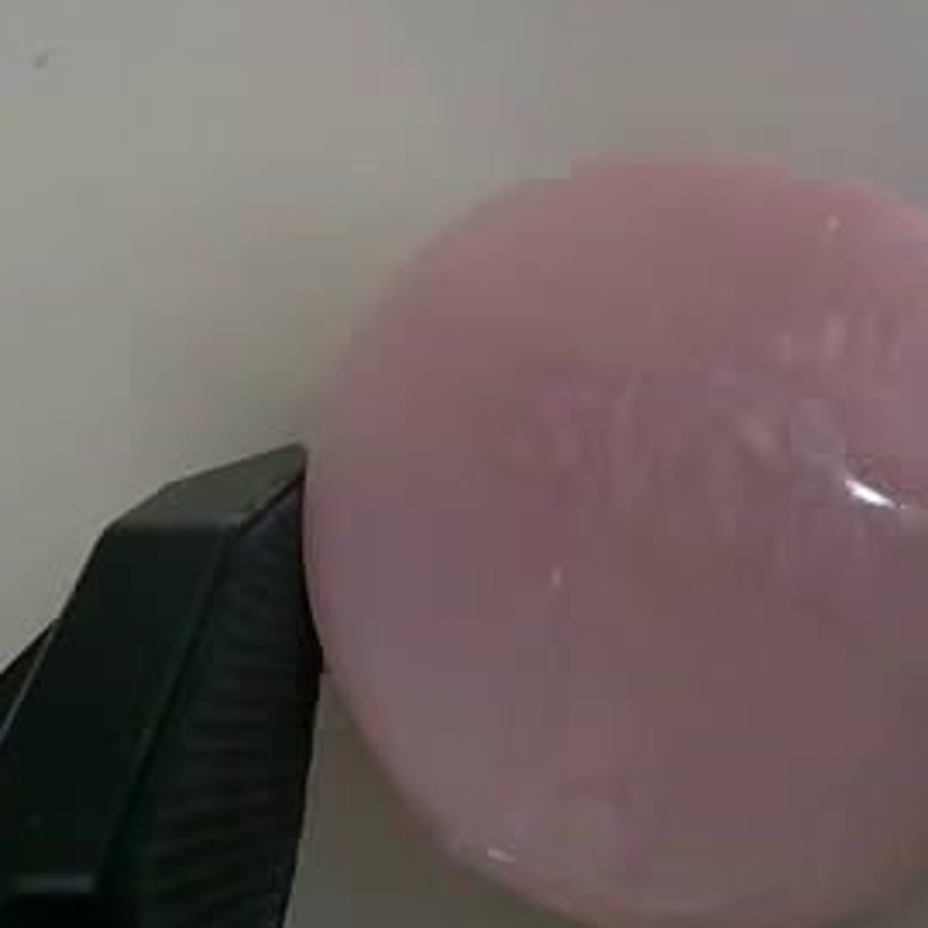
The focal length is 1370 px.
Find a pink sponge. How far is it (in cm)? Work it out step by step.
Position in the image: (713, 541)
Edges: (503, 193), (899, 885)
Span in the image = sqrt((899 - 503)^2 + (885 - 193)^2) = 797 px
Real span: about 5.2 cm
Depth = focal length * real span / span in the image = 1370 * 5.2 / 797 = 8.9 cm
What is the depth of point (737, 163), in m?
0.097
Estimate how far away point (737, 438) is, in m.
0.087
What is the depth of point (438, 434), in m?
0.089
